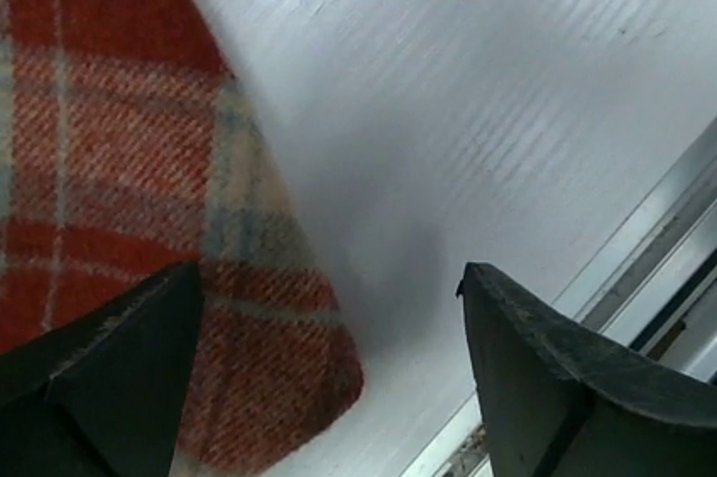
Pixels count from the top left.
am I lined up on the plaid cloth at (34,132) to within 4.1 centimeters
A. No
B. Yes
A
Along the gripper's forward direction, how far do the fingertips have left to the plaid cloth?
2.9 centimeters
